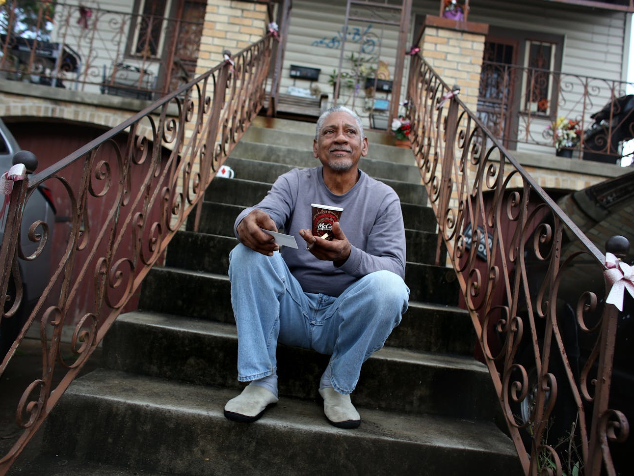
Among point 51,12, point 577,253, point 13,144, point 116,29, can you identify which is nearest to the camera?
point 577,253

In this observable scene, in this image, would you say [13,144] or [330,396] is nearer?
[330,396]

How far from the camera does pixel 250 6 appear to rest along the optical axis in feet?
14.2

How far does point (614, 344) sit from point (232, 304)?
1.23 metres

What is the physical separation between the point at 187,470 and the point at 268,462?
0.28 m

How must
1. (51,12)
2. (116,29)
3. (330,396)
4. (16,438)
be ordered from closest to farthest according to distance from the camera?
(330,396), (16,438), (116,29), (51,12)

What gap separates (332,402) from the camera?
1.76m

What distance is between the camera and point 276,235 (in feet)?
5.12

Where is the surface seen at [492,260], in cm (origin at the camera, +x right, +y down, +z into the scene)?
(80, 10, 209)

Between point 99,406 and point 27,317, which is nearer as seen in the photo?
point 99,406

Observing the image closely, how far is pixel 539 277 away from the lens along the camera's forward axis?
2901 mm

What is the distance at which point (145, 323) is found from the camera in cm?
202

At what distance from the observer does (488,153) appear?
2.38 meters

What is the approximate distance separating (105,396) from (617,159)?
20.5 feet

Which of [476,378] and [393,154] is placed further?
[393,154]

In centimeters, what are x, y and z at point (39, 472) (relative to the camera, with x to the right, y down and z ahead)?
(-90, 76, 150)

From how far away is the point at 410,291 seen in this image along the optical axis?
262 centimetres

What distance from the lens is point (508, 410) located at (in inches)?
68.1

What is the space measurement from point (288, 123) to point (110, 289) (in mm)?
2646

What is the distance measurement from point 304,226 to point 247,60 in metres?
2.56

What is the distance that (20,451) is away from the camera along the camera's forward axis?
4.68ft

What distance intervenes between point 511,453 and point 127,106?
14.7ft

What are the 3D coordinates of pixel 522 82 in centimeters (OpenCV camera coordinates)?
(313, -236, 695)
